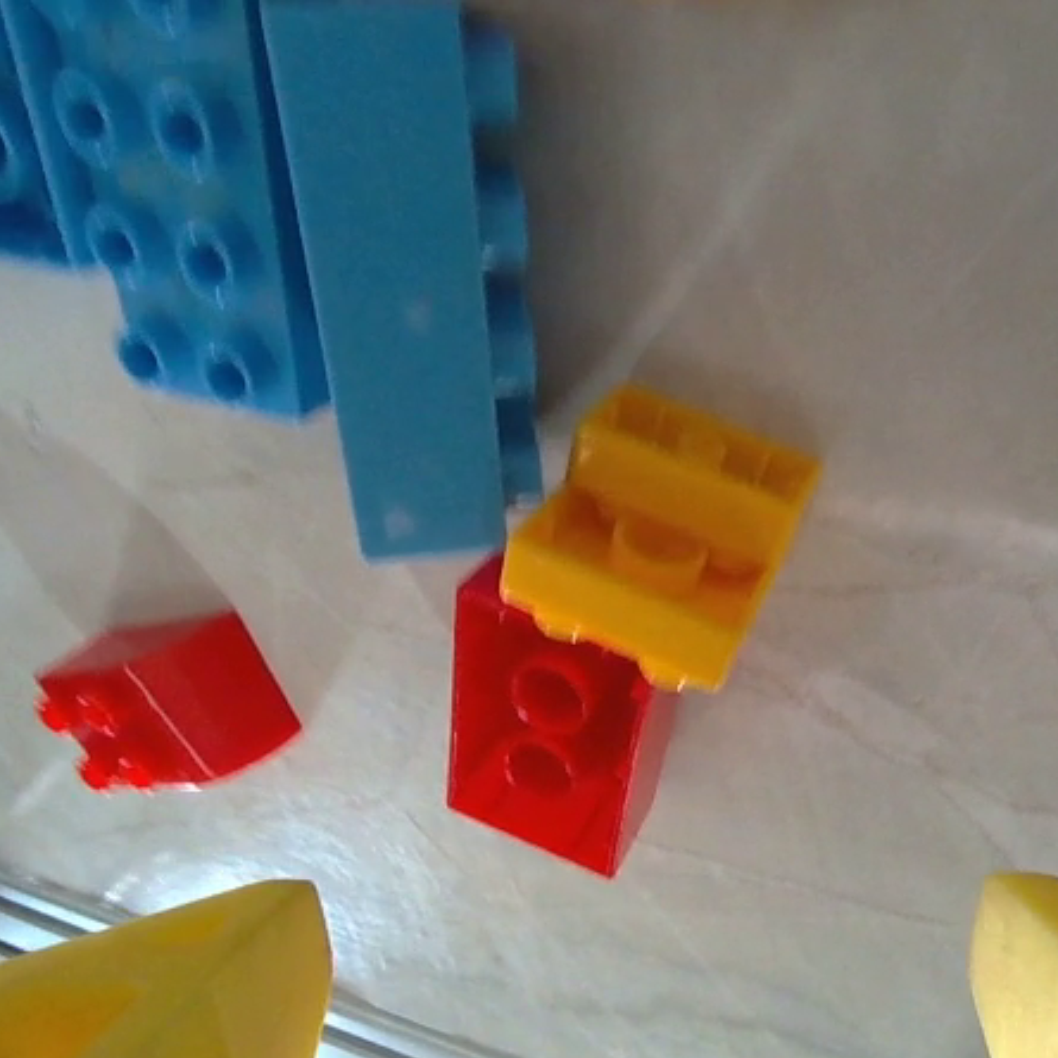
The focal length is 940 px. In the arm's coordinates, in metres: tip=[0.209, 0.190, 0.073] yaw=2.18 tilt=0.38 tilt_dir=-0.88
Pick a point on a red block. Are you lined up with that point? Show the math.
Red block: pixel (550, 740)
Where the gripper would land: (794, 622)
Gap right in the picture ≈ -0.032 m
Gap up in the picture ≈ -0.017 m
Picture right, in the arm's axes = (cos(yaw), sin(yaw)) = (cos(2.18), sin(2.18)) = (-0.572, 0.820)
Picture up, in the arm's axes = (-sin(yaw), cos(yaw)) = (-0.820, -0.572)
Move = gap right × picture right + gap up × picture up = -0.032 × (-0.572, 0.820) + (-0.017) × (-0.820, -0.572) = (0.032, -0.017) m
Target = tip + move = (0.209, 0.190) + (0.032, -0.017) = (0.241, 0.173) m
Length of the move = √(0.032² + (-0.017)²) = 0.036 m
Lined up (within 0.02 m)? 0.036 ≥ 0.02, so no
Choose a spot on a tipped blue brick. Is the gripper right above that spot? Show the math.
Tipped blue brick: pixel (393, 286)
Where the gripper would land: (794, 622)
Gap right in the picture ≈ -0.041 m
Gap up in the picture ≈ 0.054 m
Picture right, in the arm's axes = (cos(yaw), sin(yaw)) = (cos(2.18), sin(2.18)) = (-0.572, 0.820)
Picture up, in the arm's axes = (-sin(yaw), cos(yaw)) = (-0.820, -0.572)
Move = gap right × picture right + gap up × picture up = -0.041 × (-0.572, 0.820) + 0.054 × (-0.820, -0.572) = (-0.021, -0.065) m
Target = tip + move = (0.209, 0.190) + (-0.021, -0.065) = (0.188, 0.125) m
Length of the move = √((-0.021)² + (-0.065)²) = 0.068 m
Lined up (within 0.02 m)? 0.068 ≥ 0.02, so no
